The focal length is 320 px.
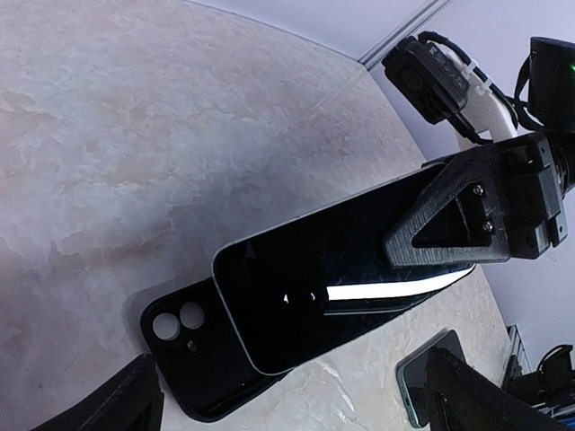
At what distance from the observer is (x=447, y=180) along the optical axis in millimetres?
151

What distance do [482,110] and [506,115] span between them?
0.015 m

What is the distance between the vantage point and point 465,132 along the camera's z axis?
0.174 meters

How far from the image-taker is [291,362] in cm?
14.7

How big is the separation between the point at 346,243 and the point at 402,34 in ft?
2.337

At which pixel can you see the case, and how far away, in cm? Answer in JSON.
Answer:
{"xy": [193, 359], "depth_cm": 16.4}

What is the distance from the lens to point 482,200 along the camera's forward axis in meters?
0.148

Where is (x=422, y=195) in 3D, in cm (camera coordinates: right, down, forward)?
(7.1, -1.1, 15.8)

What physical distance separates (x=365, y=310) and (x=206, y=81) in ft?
0.839

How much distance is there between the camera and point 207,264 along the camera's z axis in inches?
7.97

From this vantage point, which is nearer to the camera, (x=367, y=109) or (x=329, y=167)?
(x=329, y=167)

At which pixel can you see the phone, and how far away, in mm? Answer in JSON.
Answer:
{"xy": [341, 296], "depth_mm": 152}

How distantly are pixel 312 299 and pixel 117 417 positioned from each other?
0.340 ft

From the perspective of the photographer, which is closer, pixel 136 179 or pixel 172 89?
pixel 136 179

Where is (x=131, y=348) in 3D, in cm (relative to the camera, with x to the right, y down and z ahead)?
(-8.4, 7.1, 14.7)

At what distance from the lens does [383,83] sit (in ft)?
2.343

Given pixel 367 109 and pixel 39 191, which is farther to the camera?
pixel 367 109

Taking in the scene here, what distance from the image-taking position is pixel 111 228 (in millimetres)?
171

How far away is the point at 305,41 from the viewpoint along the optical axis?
0.512 metres
